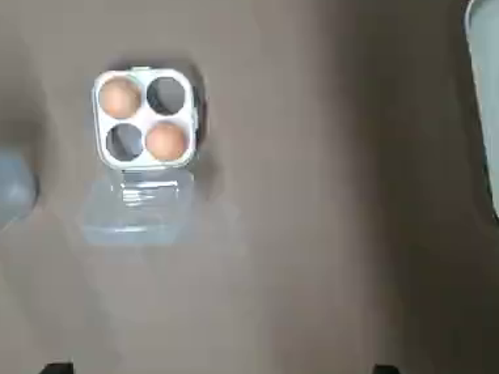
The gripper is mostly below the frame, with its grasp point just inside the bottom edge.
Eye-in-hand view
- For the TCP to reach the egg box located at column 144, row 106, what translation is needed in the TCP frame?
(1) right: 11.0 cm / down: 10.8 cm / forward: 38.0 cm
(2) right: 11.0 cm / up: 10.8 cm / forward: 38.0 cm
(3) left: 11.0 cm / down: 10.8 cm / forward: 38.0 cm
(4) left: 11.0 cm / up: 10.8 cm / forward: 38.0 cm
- (4)
